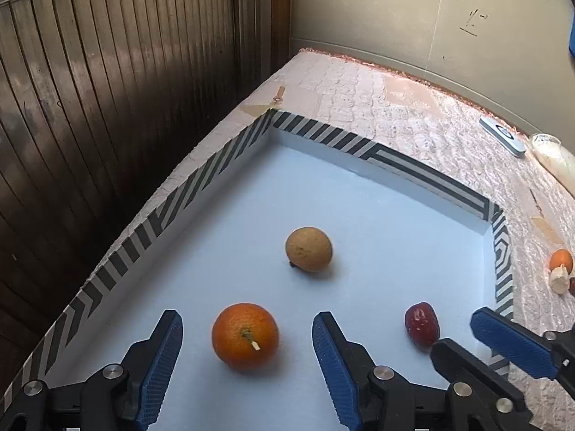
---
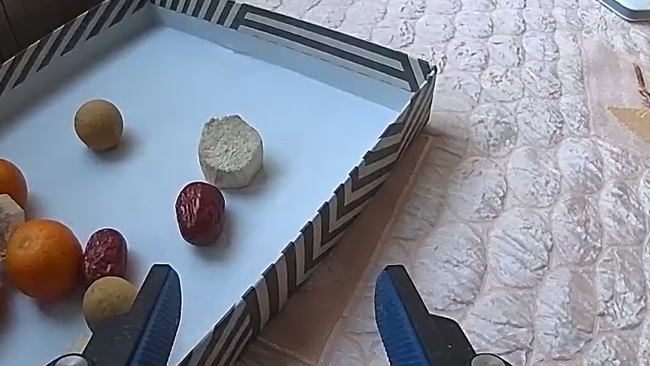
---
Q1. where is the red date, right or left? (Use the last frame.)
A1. Left.

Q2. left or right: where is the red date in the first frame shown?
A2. Right.

